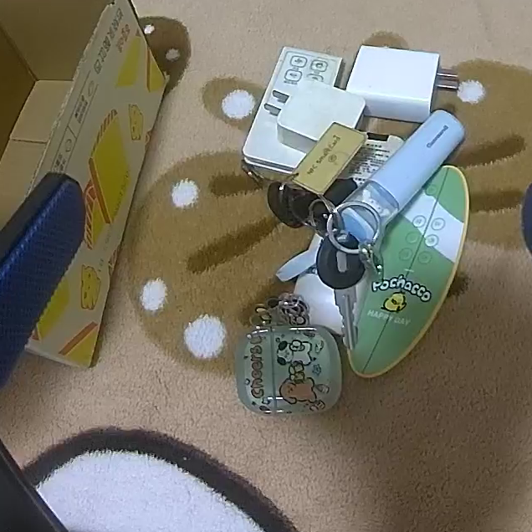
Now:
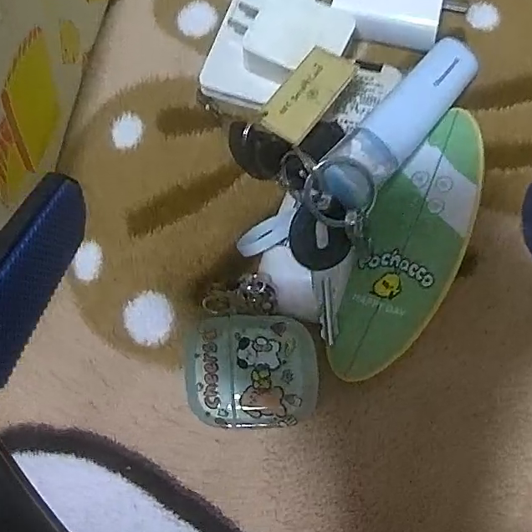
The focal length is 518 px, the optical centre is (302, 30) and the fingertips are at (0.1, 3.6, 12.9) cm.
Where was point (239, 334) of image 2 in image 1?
[279, 339]
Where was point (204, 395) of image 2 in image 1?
[251, 387]
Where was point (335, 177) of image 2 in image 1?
[351, 217]
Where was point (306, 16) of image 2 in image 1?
[327, 98]
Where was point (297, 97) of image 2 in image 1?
[320, 161]
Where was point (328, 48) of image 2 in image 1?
[344, 123]
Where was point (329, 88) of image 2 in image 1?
[345, 153]
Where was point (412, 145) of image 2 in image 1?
[412, 194]
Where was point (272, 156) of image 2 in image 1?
[302, 205]
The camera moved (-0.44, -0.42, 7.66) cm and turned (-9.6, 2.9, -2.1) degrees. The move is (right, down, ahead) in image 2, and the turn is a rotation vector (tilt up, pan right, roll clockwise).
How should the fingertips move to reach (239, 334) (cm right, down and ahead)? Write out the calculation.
Same point in image 1: (279, 339)
Lens distortion: too large to triangulate
Estimated depth ~ 18.6 cm
Right of the camera ~ -2.6 cm
Down from the camera ~ 12.6 cm
From the fingertips = (right, down, depth) - fingertips = (-2.6, 12.6, 18.6) - (0.1, 3.6, 12.9) = (-2.7, 9.0, 5.7) cm
Would closing now pinch that exact spot? no
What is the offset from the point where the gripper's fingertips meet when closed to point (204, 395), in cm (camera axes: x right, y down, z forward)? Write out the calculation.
Same point in image 1: (251, 387)
Lens distortion: large, but it mostly cancels out here
Corrected for the turn = (251, 387) rotated by (9.6, -2.9, 2.1) degrees = (220, 271)
Disparity in y = 271 - 395 = -124 px
Pixels from centre = 271 - 30 = 241 px
Depth = (focal length * move down - pixels from centre * move ahead) / disparity = (518 * (-0.42) - 241 * 7.66) / (-124) = (-217.56 - 1846.06) / (-124) = -2063.62 / (-124) = 16.6 cm
Right of the camera ~ -3.9 cm
Down from the camera ~ 14.6 cm
From the fingertips = (right, down, depth) - fingertips = (-3.9, 14.6, 16.6) - (0.1, 3.6, 12.9) = (-4.0, 11.0, 3.7) cm
Would closing now pinch that exact spot? no
